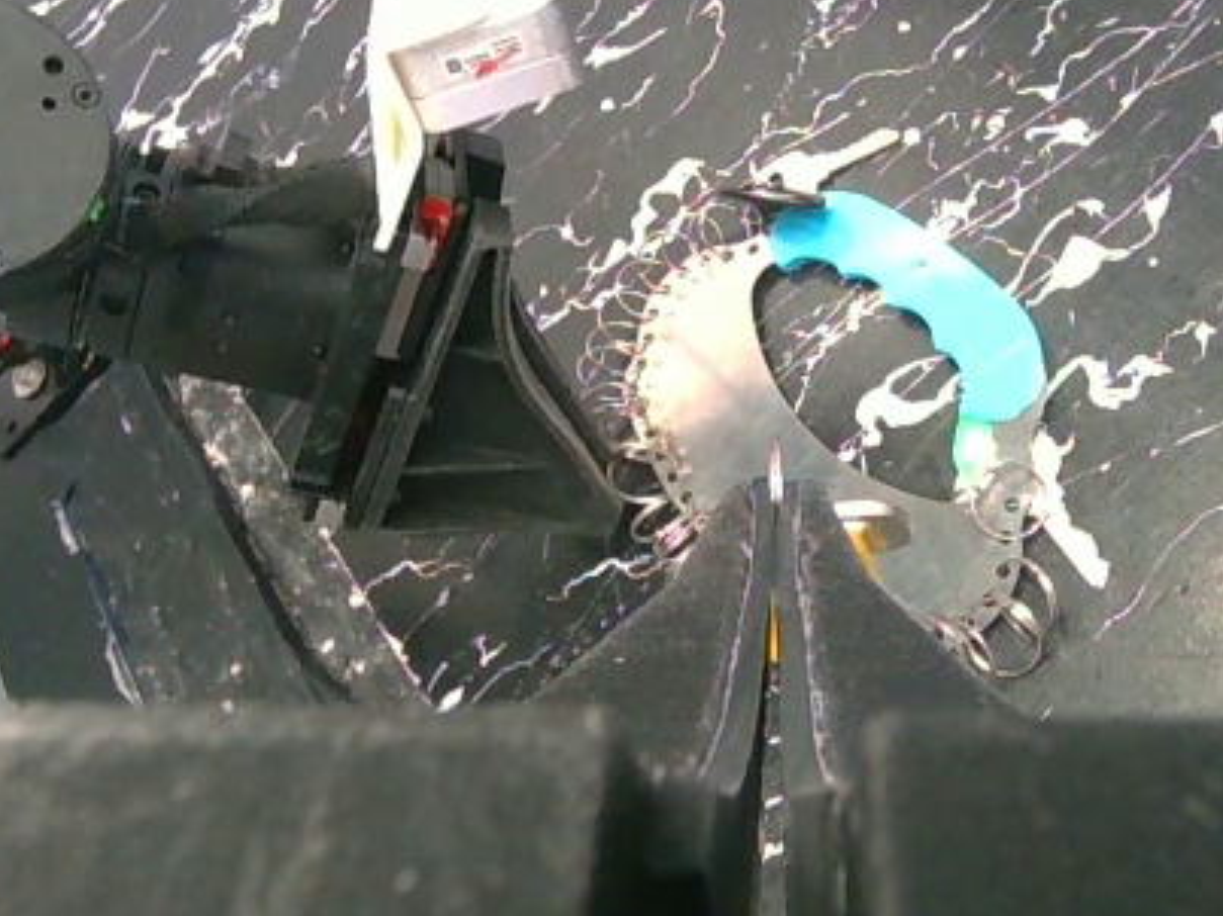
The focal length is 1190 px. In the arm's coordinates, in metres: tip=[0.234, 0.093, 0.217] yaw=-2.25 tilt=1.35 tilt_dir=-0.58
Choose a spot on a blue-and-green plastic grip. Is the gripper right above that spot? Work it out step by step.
Blue-and-green plastic grip: pixel (860, 235)
Spot straight below the gripper: (1080, 741)
Gap right in the image: about -0.056 m
Gap up in the image: about 0.167 m
Image right, in the arm's axes = (cos(yaw), sin(yaw)) = (cos(-2.25), sin(-2.25)) = (-0.628, -0.778)
Image up, in the arm's axes = (-sin(yaw), cos(yaw)) = (0.778, -0.628)
Move = gap right * image right + gap up * image up = -0.056 * (-0.628, -0.778) + 0.167 * (0.778, -0.628) = (0.165, -0.061) m
Target = tip + move = (0.234, 0.093) + (0.165, -0.061) = (0.399, 0.032) m
Length of the move = sqrt(0.165^2 + (-0.061)^2) = 0.176 m
Lined up (within 0.02 m)? 0.176 >= 0.02, so no
